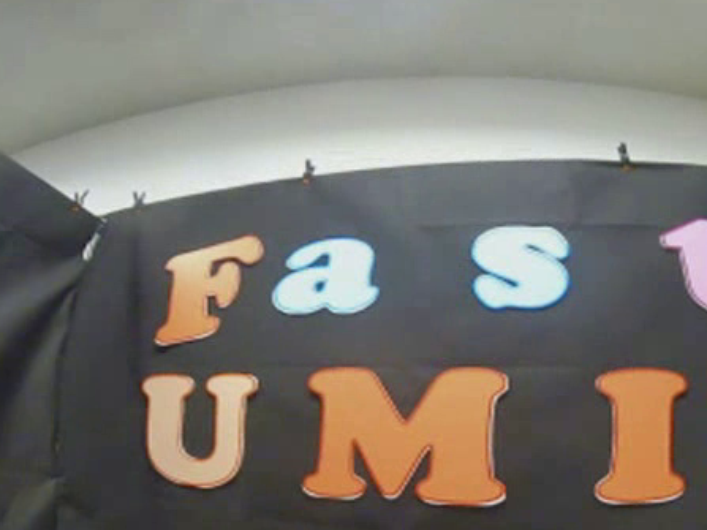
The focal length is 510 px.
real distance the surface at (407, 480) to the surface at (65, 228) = 111 cm
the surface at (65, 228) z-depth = 121 cm
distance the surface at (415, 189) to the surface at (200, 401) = 68 cm
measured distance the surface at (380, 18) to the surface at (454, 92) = 51 cm
